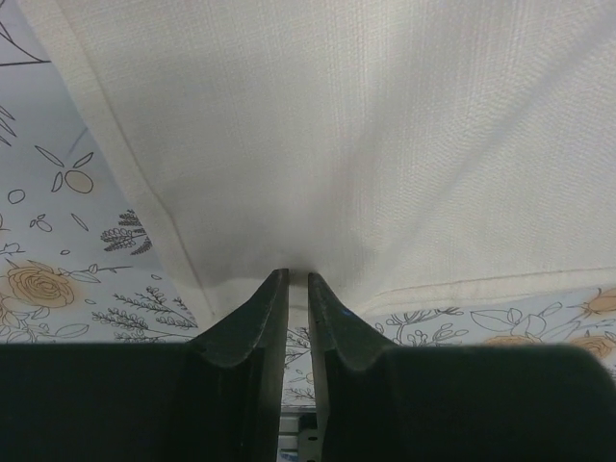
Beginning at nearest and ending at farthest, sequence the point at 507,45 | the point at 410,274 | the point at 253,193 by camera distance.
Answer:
the point at 507,45
the point at 253,193
the point at 410,274

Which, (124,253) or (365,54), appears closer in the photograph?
(365,54)

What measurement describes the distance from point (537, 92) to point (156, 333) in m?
0.182

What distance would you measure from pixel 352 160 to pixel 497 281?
8.5 centimetres

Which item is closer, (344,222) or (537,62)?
(537,62)

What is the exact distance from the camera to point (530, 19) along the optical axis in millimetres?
95

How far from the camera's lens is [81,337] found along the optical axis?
0.186 meters

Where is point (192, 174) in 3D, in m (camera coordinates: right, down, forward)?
(-0.036, -0.020, 0.126)

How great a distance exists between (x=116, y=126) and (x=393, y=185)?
0.295 ft

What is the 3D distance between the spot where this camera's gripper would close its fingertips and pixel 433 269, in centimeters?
5.6

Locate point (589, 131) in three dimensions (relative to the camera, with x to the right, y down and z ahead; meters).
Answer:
(0.089, -0.032, 0.114)

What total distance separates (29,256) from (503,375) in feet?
0.572

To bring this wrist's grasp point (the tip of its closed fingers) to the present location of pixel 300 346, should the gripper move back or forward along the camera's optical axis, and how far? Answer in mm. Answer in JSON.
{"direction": "forward", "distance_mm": 40}

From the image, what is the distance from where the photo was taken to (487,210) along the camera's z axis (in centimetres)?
13.3

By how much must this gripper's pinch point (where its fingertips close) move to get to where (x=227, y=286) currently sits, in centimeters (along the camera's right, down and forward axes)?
(-3.0, 0.4, 1.1)

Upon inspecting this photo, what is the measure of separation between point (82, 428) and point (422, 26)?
0.357ft

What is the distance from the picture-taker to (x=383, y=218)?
13.5 cm

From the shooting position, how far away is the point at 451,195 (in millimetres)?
130

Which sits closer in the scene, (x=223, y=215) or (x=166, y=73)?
(x=166, y=73)

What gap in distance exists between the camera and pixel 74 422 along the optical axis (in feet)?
0.098

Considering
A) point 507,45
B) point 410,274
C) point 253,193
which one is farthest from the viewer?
point 410,274

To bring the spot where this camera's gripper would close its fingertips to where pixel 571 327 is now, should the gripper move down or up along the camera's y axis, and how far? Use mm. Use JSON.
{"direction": "down", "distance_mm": 26}

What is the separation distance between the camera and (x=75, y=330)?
18.3 cm

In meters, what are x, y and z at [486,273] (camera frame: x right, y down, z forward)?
(0.076, 0.016, 0.153)

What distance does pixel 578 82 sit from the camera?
10.5cm

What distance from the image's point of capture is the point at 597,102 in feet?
0.356

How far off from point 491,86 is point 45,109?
13.1 cm
